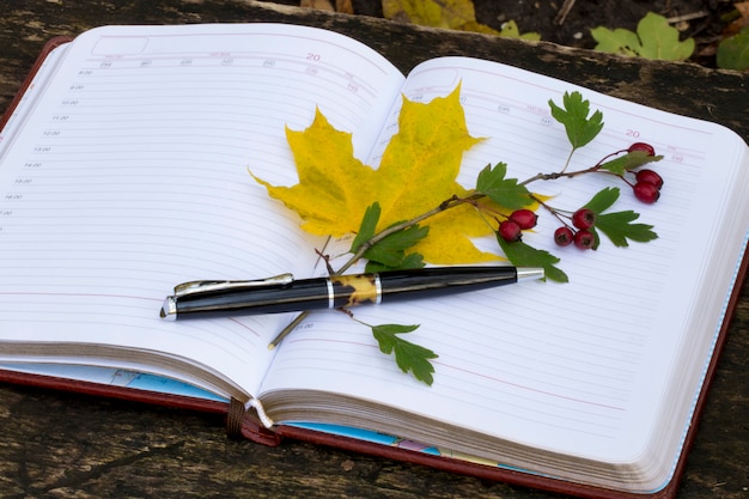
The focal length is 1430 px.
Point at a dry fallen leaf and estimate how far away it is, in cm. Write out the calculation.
Position in the image: (393, 182)
Opposite edges: (259, 180), (464, 189)
Size in the image = √((464 − 259)² + (189 − 180)²) = 205 px
True size ≈ 7.9 cm
Distance = focal length × true size / size in the image = 1430 × 7.9 / 205 = 55.1 cm
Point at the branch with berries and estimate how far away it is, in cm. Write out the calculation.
Position in the image: (513, 221)
Opposite edges: (273, 344), (653, 150)
Size in the image = √((653 − 273)² + (344 − 150)²) = 427 px
True size ≈ 16.2 cm
Distance = focal length × true size / size in the image = 1430 × 16.2 / 427 = 54.3 cm
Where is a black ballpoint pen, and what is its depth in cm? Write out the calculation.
Position in the image: (333, 291)
Opposite edges: (164, 305), (541, 273)
Size in the image = √((541 − 164)² + (305 − 273)²) = 378 px
True size ≈ 13.9 cm
Distance = focal length × true size / size in the image = 1430 × 13.9 / 378 = 52.6 cm
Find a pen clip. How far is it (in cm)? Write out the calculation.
Position in the image: (229, 285)
Opposite edges: (175, 290), (293, 279)
Size in the image = √((293 − 175)² + (290 − 279)²) = 119 px
True size ≈ 4.3 cm
Distance = focal length × true size / size in the image = 1430 × 4.3 / 119 = 51.7 cm
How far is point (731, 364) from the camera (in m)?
0.55
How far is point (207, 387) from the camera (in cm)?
52.0
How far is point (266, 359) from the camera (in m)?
0.53
